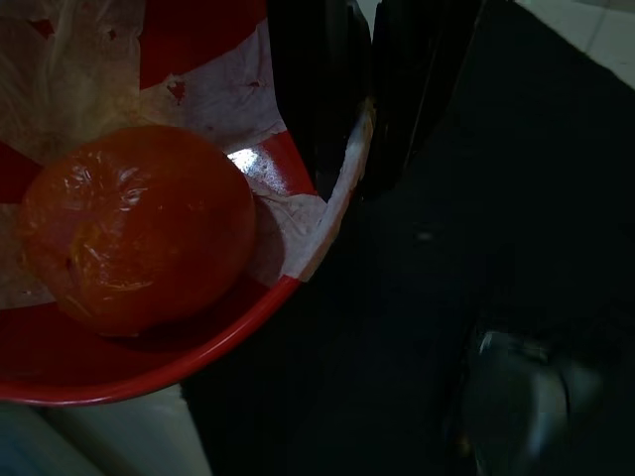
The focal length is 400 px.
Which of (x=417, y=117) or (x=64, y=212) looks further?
(x=64, y=212)

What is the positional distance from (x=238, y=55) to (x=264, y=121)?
0.03m

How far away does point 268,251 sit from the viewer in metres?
0.13

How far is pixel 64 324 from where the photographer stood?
118 mm

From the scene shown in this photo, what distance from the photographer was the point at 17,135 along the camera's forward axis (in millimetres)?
147

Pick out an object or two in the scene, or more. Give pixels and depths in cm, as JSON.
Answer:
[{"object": "orange-red round fruit", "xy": [134, 228], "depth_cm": 9.9}]

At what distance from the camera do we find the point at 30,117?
14.1 centimetres

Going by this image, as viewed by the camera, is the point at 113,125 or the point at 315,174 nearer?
the point at 315,174

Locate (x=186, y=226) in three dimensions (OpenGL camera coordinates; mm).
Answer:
(-34, 2, -105)

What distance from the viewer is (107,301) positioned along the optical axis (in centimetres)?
10.0

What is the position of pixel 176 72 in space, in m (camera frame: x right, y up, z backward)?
(-0.053, 0.060, -0.150)

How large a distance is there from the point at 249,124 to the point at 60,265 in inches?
2.94

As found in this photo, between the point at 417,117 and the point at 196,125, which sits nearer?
the point at 417,117

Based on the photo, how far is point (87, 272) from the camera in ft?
0.33

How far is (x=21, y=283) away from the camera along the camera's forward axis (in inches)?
4.88

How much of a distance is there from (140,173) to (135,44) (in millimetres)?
73

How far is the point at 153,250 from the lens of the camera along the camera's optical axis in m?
0.10

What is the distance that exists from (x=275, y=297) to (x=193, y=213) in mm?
38
